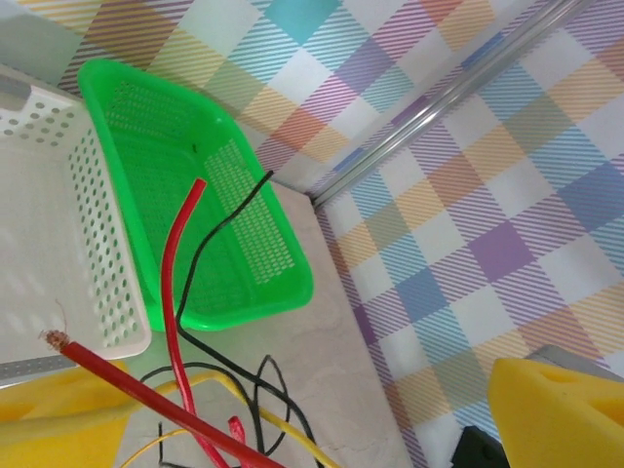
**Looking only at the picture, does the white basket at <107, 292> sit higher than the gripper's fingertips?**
Yes.

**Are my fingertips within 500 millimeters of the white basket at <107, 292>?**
Yes.

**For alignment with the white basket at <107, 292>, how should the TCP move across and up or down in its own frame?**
Left by 197 millimeters, then down by 144 millimeters.

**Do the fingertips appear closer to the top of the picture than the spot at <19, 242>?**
No.

